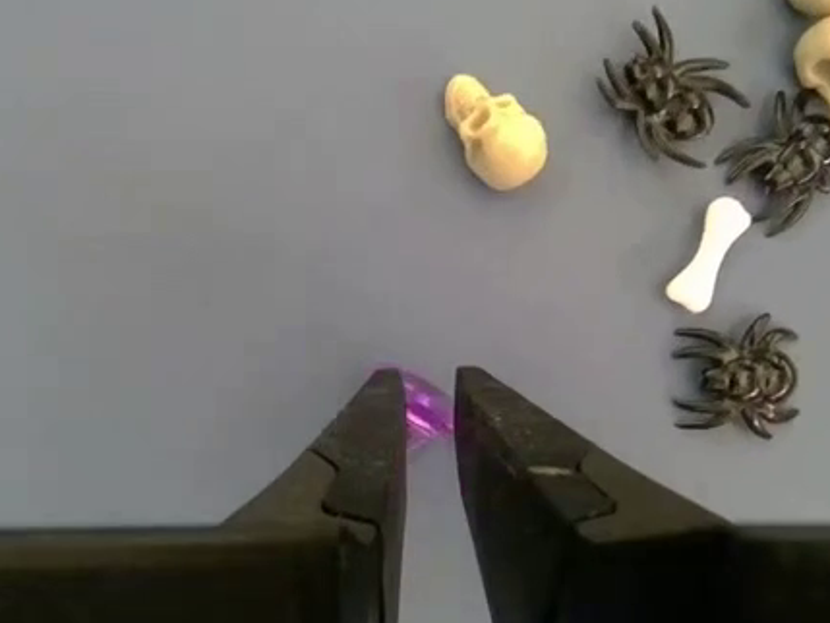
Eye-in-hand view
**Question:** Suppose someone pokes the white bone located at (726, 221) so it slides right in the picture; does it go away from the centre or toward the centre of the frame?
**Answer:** away from the centre

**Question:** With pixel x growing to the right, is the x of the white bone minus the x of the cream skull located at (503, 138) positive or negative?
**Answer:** positive

